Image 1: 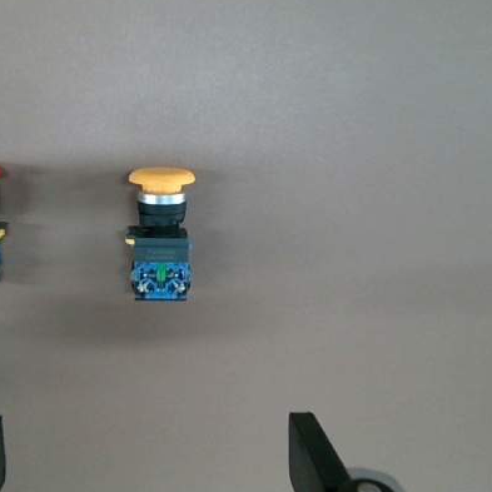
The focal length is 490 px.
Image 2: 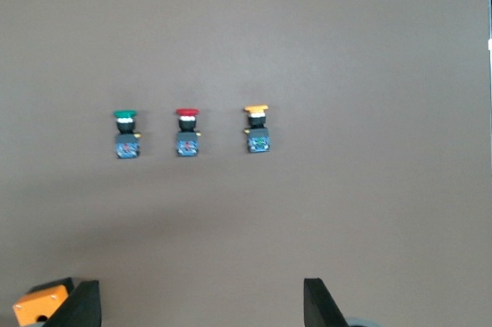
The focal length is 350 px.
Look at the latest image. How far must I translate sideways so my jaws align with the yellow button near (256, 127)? right by 70 mm
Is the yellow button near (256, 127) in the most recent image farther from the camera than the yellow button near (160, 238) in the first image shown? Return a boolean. true
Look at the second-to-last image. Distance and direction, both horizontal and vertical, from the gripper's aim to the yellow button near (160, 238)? right by 2 mm, up by 49 mm
